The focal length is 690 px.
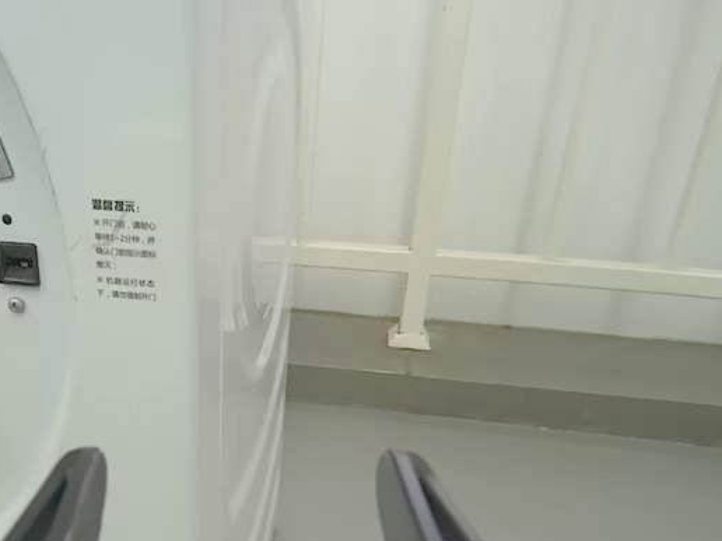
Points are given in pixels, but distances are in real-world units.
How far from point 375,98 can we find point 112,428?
2.888ft

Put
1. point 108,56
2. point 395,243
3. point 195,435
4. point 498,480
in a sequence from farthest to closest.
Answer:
1. point 395,243
2. point 498,480
3. point 195,435
4. point 108,56

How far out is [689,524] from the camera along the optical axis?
0.940 meters

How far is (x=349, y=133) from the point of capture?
3.729 feet

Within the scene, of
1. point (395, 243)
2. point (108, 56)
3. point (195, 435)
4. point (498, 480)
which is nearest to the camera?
point (108, 56)

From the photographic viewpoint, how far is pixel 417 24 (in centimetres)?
109.0

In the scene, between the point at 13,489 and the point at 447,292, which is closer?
the point at 13,489

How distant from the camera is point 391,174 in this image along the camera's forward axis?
45.54 inches

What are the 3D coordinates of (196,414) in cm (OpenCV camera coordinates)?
(-7.9, 7.0, 32.2)

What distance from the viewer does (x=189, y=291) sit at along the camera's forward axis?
300 millimetres

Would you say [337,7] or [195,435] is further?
[337,7]

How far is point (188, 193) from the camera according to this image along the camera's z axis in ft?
0.941

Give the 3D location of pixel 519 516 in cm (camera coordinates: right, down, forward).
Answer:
(20.3, 31.9, 91.5)

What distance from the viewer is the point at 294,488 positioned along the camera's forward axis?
892 mm

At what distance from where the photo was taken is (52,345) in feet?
1.073

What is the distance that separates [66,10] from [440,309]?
1.091 meters

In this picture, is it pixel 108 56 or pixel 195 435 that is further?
pixel 195 435

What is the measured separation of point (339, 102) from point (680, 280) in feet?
1.945

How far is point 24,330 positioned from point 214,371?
10.1 cm

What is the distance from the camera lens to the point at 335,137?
1139 mm

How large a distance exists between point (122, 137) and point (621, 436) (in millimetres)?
1032

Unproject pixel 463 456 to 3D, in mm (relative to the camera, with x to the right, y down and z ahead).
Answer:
(148, 273, 1032)

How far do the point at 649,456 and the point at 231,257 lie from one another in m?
0.915
